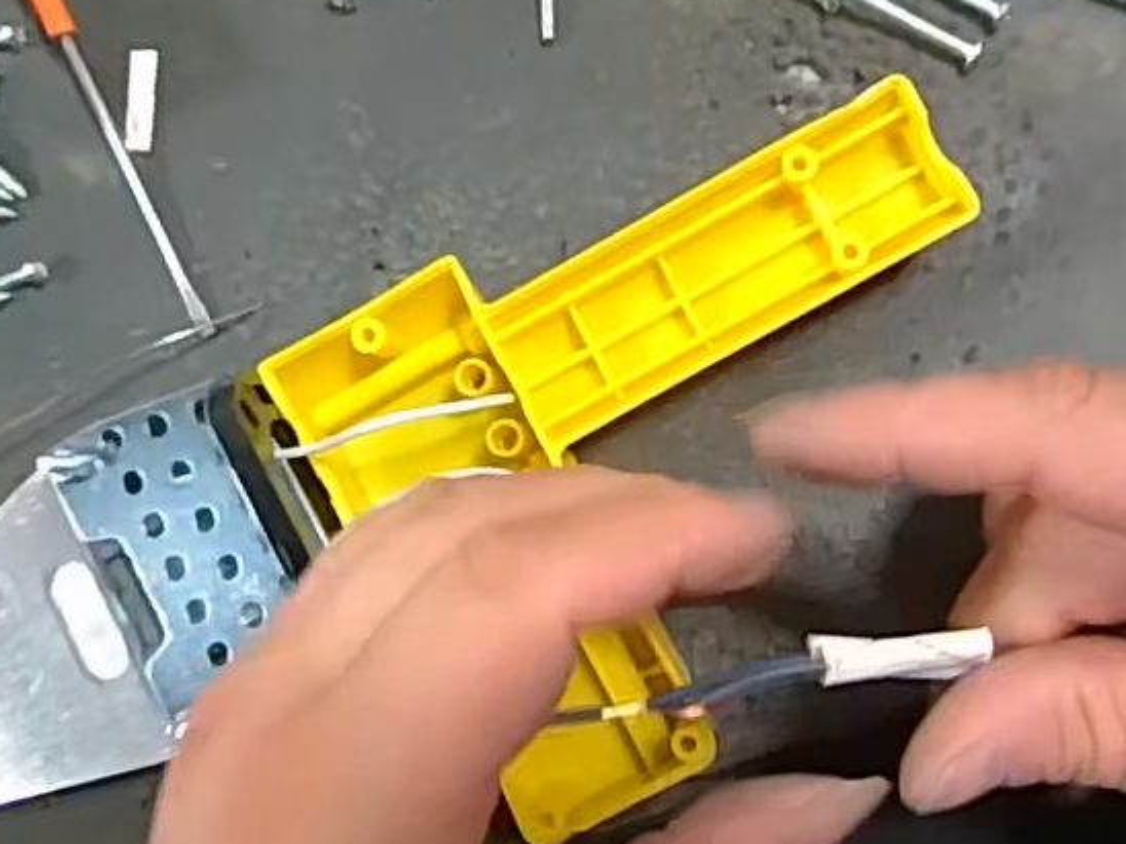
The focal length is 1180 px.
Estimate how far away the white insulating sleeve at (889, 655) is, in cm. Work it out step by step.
Opposite edges: (810, 657), (995, 649)
True size ~ 2.8 cm
Size in pixels = sqrt((995 - 810)**2 + (657 - 649)**2) = 185 px
Distance from the camera = focal length * true size / size in pixels = 1180 * 2.8 / 185 = 17.9 cm
